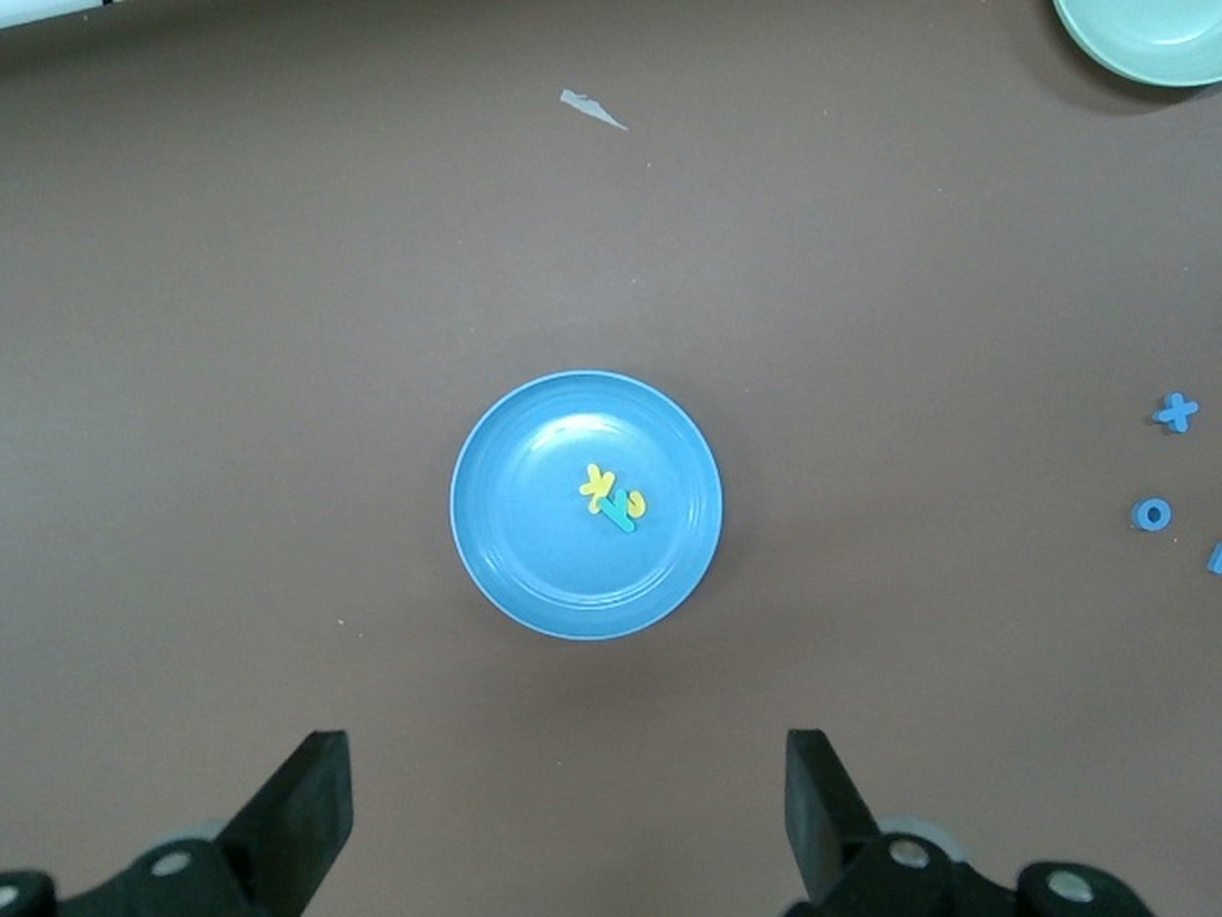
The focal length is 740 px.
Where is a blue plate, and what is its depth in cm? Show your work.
Pixel: (587, 486)
Opposite edges: (451, 505), (720, 505)
Size in the image = 720 − 451 = 269 px
Actual size ≈ 19.6 cm
Depth = focal length × actual size / size in the image = 740 × 19.6 / 269 = 53.9 cm
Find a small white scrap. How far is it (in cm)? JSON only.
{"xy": [575, 100], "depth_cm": 54.1}
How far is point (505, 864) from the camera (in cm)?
58.3
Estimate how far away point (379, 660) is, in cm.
57.1
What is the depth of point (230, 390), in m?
0.556
